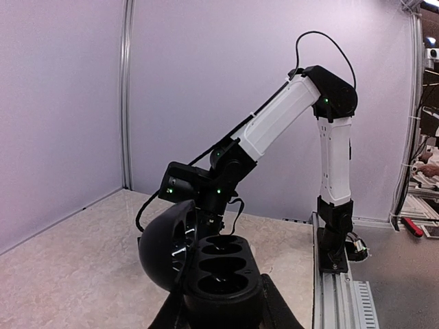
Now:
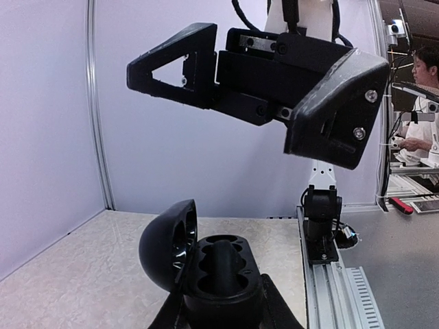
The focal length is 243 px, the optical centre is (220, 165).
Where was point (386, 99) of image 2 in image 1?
[415, 121]
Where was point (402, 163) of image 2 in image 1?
[418, 184]
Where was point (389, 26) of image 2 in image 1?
[429, 49]
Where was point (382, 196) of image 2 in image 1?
[396, 215]
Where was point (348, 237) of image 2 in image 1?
[358, 250]
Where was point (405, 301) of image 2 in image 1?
[403, 321]
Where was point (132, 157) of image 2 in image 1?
[156, 140]
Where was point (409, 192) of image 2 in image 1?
[421, 215]
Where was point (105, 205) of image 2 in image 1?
[122, 184]
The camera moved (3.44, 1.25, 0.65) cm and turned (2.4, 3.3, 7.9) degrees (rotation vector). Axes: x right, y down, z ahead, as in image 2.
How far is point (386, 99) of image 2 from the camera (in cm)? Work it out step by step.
In image 1: (415, 121)
Lens distortion: too large to triangulate
Estimated depth: about 60.3 cm
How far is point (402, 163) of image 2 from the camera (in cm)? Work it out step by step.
In image 1: (418, 184)
Lens distortion: too large to triangulate
Estimated depth: about 102.2 cm
